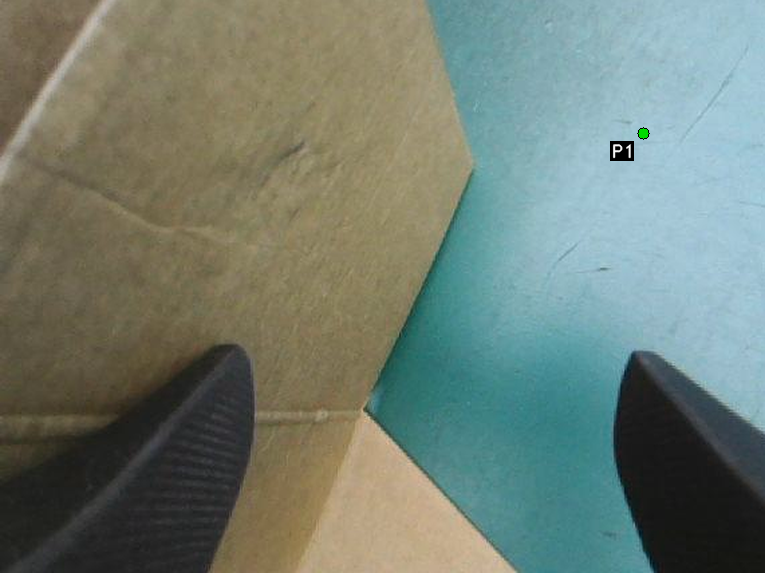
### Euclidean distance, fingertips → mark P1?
15.8 cm

